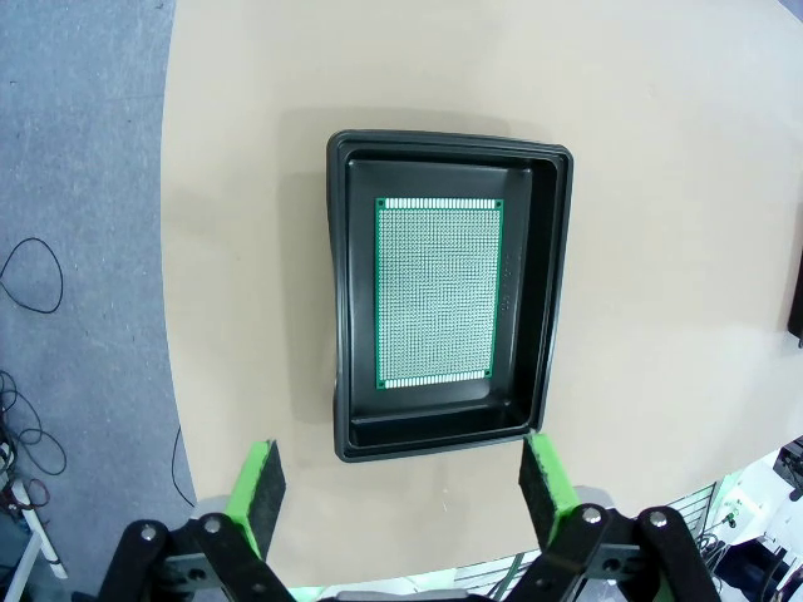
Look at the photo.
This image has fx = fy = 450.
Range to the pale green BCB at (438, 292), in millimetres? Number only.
272
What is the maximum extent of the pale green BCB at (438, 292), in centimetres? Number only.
11.7
